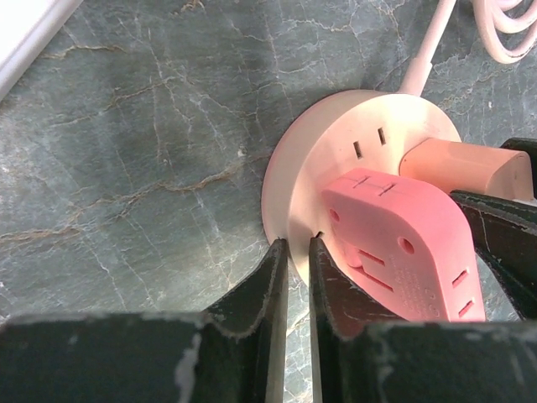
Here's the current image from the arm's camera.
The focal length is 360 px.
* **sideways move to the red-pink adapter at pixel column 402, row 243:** right 1.3 in
